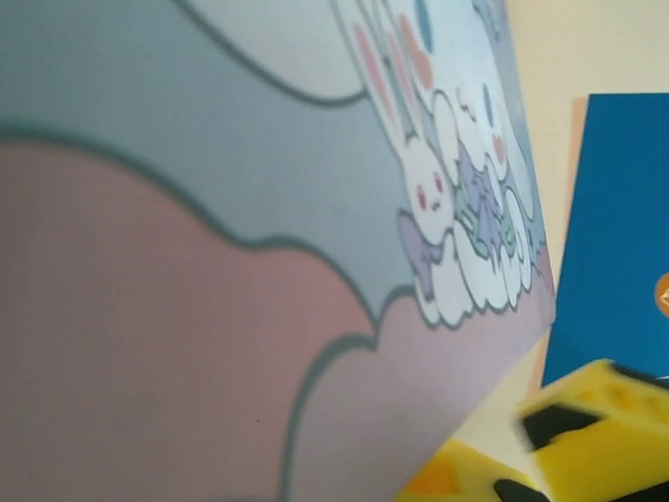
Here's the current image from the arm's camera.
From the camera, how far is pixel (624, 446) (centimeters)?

It's roughly 13.4 centimeters from the lens.

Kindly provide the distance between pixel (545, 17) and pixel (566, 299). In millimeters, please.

359 millimeters or so.

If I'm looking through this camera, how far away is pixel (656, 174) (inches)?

Maybe 21.7 inches.

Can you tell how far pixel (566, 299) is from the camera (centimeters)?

The depth is 59.7 centimeters.

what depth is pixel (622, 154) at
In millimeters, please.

It's about 564 millimeters away.

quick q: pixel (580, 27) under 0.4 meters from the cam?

No.

